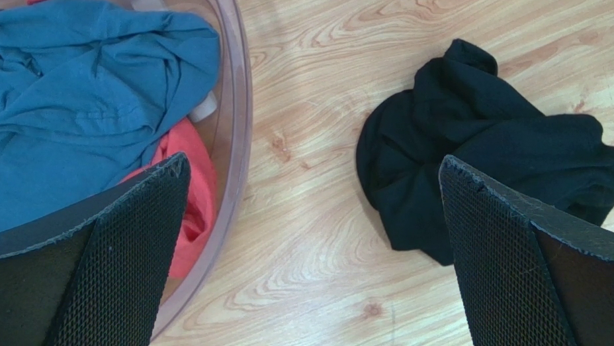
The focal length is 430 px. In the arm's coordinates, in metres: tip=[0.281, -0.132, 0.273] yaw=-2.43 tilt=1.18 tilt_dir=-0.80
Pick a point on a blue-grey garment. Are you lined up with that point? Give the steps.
Blue-grey garment: pixel (65, 97)
Spot straight below the gripper: (354, 215)
Error right in the image ≈ -0.260 m
Error up in the image ≈ 0.100 m
Image right, in the arm's axes = (cos(yaw), sin(yaw)) = (cos(-2.43), sin(-2.43)) = (-0.757, -0.653)
Image up, in the arm's axes = (-sin(yaw), cos(yaw)) = (0.653, -0.757)
Move = error right · image right + error up · image up = -0.260 · (-0.757, -0.653) + 0.100 · (0.653, -0.757) = (0.262, 0.094) m
Target = tip + move = (0.281, -0.132) + (0.262, 0.094) = (0.543, -0.038) m
Length of the move = √(0.262² + 0.094²) = 0.278 m
Lined up (within 0.02 m)? 0.278 ≥ 0.02, so no
